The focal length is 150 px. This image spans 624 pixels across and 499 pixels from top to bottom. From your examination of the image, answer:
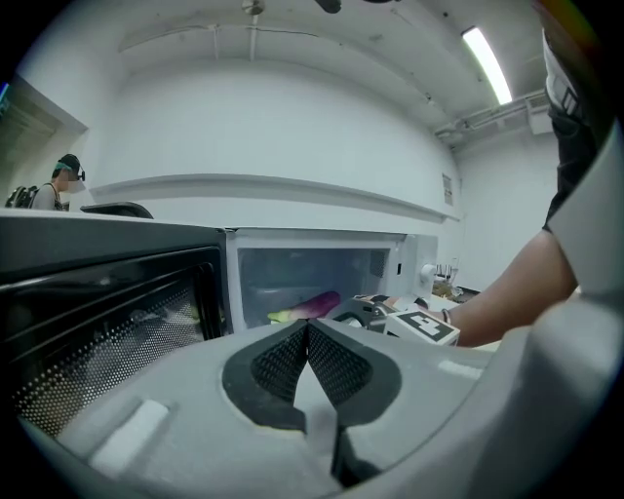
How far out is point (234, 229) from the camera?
0.677 ft

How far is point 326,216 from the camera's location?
1.430 metres

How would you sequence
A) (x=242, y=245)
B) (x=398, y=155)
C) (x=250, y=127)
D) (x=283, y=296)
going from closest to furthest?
(x=242, y=245)
(x=283, y=296)
(x=250, y=127)
(x=398, y=155)

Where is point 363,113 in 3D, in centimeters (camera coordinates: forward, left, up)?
(134.5, -63.9, 159.8)

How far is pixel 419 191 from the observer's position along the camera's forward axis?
167.7cm

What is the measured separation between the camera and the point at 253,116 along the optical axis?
3.340ft

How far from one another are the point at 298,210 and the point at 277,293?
1008 mm

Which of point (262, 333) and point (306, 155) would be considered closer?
point (262, 333)

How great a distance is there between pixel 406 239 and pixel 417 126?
2.880m

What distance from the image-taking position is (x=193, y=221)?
42.58 inches

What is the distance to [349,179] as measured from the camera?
1.337 m

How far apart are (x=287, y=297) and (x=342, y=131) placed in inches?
64.94

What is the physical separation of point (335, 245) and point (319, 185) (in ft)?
3.987

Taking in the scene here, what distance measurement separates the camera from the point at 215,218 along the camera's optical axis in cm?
114.0

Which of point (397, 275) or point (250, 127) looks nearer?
point (397, 275)

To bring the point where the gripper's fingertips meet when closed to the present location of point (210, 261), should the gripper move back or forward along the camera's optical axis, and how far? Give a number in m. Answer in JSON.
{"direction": "forward", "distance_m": 0.042}

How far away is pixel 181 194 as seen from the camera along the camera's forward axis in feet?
3.355

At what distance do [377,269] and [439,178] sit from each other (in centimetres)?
279.5

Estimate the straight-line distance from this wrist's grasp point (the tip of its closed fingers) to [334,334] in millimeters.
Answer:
33

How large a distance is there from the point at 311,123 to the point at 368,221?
118.4 centimetres

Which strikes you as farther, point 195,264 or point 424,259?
point 424,259

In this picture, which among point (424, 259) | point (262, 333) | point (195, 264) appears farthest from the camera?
point (424, 259)

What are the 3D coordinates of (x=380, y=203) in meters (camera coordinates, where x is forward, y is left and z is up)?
(1.620, -0.846, 0.524)

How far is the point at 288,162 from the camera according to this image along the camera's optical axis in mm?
1155

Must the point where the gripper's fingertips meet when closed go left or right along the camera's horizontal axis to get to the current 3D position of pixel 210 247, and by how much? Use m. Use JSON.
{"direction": "left", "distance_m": 0.123}

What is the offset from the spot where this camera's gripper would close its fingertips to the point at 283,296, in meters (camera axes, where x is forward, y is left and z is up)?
(0.351, 0.094, -0.108)

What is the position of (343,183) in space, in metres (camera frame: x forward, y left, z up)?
(1.321, -0.323, 0.604)
